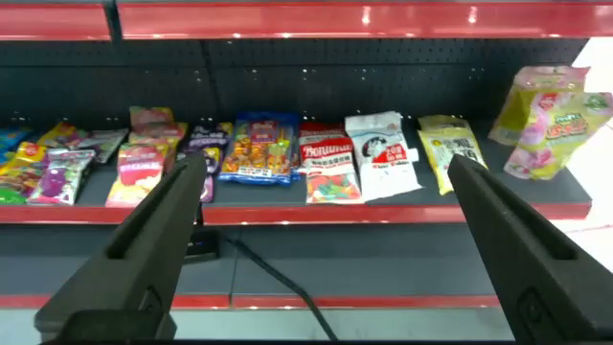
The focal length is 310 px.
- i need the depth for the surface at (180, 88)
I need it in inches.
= 30.9
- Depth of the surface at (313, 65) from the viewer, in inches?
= 29.1
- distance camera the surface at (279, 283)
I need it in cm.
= 94.8
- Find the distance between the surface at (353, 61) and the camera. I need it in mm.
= 732
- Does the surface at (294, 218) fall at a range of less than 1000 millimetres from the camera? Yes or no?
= Yes.
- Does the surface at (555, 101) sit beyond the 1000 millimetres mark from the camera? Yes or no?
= No.
